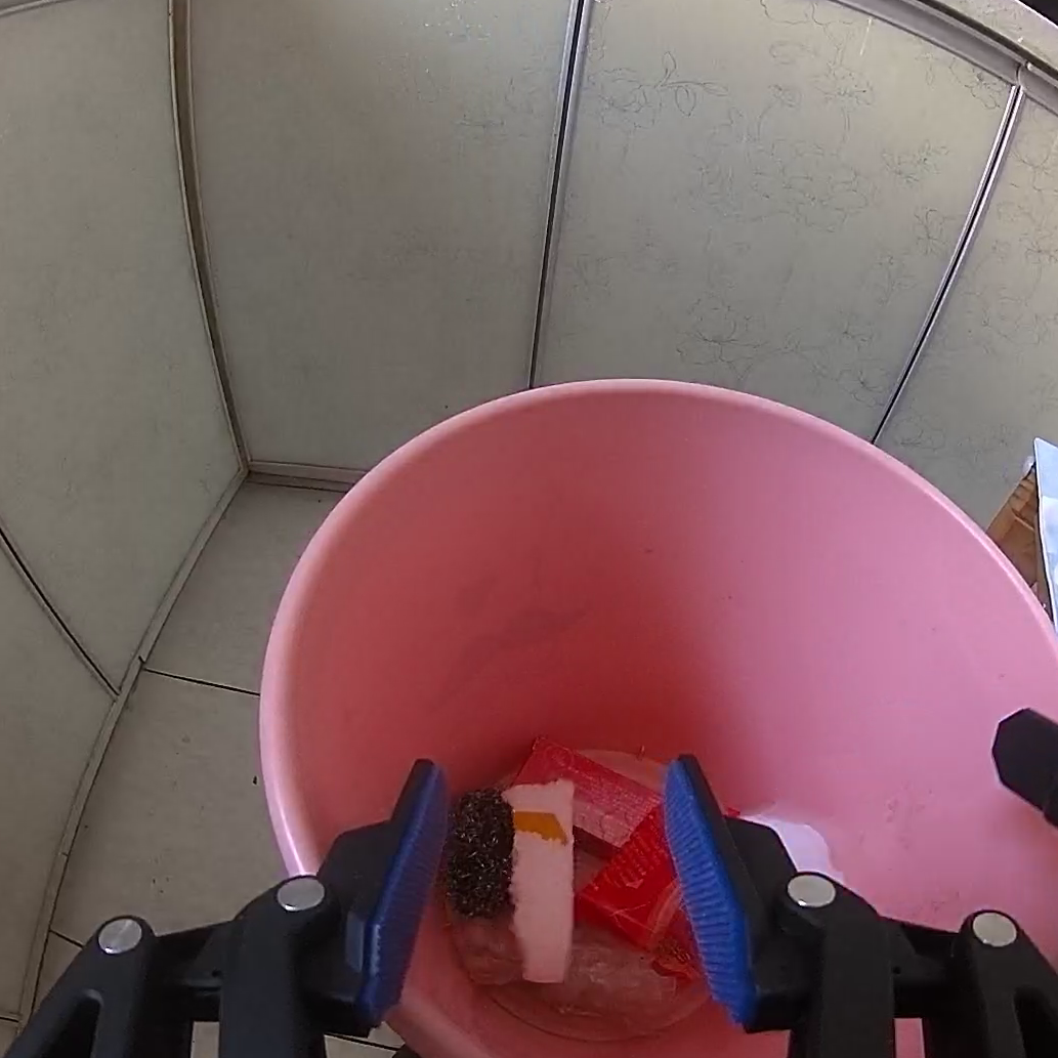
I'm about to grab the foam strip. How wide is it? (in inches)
about 1.1 inches
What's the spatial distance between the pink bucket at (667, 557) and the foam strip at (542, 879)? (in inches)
about 5.9 inches
